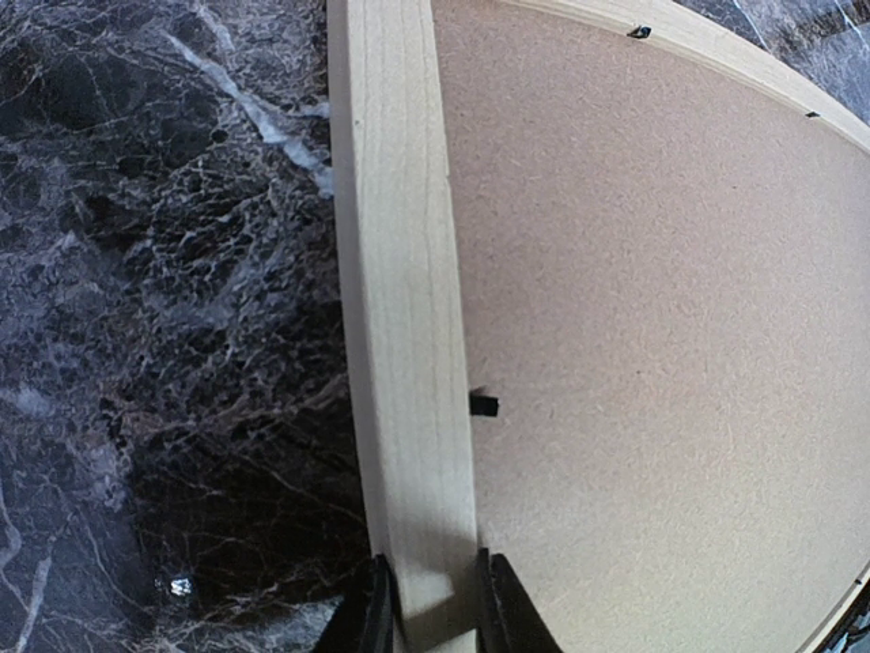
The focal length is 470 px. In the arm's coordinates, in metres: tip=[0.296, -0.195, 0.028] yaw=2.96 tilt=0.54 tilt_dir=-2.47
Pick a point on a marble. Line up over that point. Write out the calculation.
Marble: at (182, 499)
Where the gripper would land: (434, 575)
Gap right in the picture ≈ -0.053 m
Gap up in the picture ≈ 0.016 m
Picture right, in the arm's axes = (cos(yaw), sin(yaw)) = (cos(2.96), sin(2.96)) = (-0.984, 0.181)
Picture up, in the arm's axes = (-sin(yaw), cos(yaw)) = (-0.181, -0.984)
Move = gap right · picture right + gap up · picture up = -0.053 · (-0.984, 0.181) + 0.016 · (-0.181, -0.984) = (0.049, -0.025) m
Target = tip + move = (0.296, -0.195) + (0.049, -0.025) = (0.345, -0.220) m
Length of the move = √(0.049² + (-0.025)²) = 0.055 m
Lined up already (within 0.02 m)? 0.055 ≥ 0.02, so no
